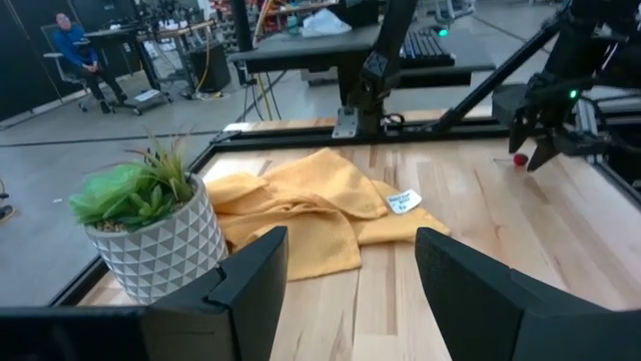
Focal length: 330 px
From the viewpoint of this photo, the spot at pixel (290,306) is 37.1 centimetres away.
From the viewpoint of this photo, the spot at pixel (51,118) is 429.9 centimetres away.
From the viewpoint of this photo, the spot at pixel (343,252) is 42.4 centimetres away.
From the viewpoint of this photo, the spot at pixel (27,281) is 167.4 centimetres away.
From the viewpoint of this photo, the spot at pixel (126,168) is 36.1 centimetres away.
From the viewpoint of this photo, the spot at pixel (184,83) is 446.9 centimetres away.
